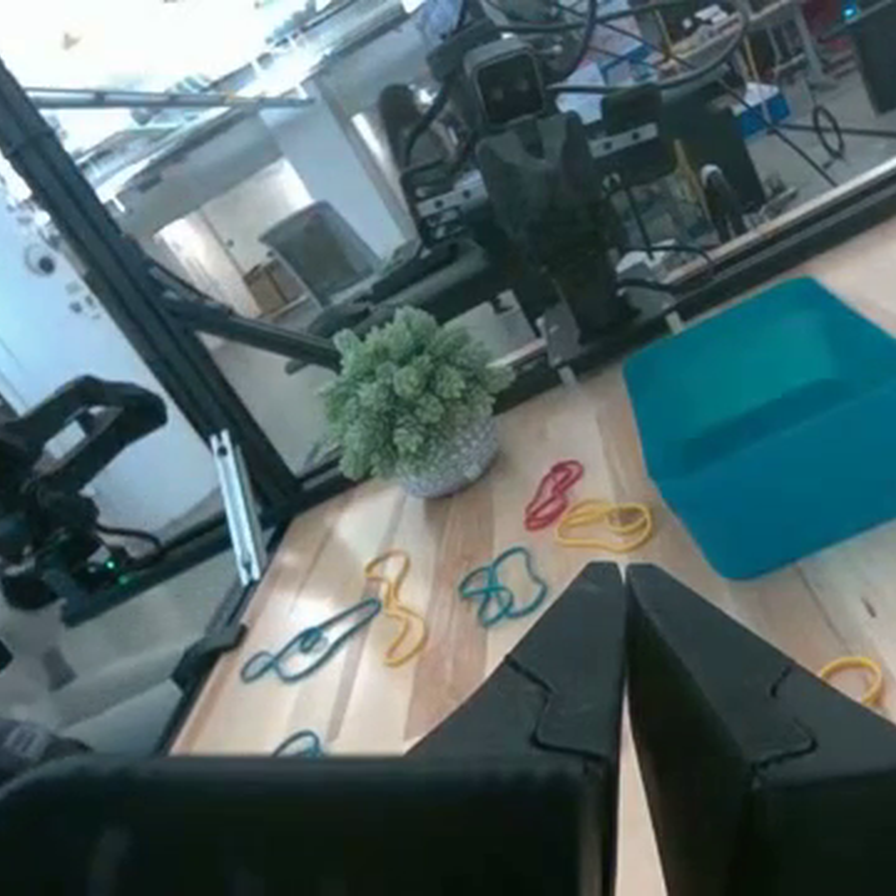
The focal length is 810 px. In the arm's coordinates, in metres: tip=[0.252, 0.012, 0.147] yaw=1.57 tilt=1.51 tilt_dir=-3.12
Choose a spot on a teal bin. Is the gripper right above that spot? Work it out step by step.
Teal bin: pixel (777, 396)
Going straight down, the gripper lands: below the picture
Gap right in the picture ≈ 0.069 m
Gap up in the picture ≈ 0.366 m
Picture right, in the arm's axes = (cos(yaw), sin(yaw)) = (cos(1.57), sin(1.57)) = (0.001, 1.000)
Picture up, in the arm's axes = (-sin(yaw), cos(yaw)) = (-1.000, 0.001)
Move = gap right · picture right + gap up · picture up = 0.069 · (0.001, 1.000) + 0.366 · (-1.000, 0.001) = (-0.366, 0.069) m
Target = tip + move = (0.252, 0.012) + (-0.366, 0.069) = (-0.114, 0.081) m
Length of the move = √((-0.366)² + 0.069²) = 0.372 m
Lined up (within 0.02 m)? 0.372 ≥ 0.02, so no
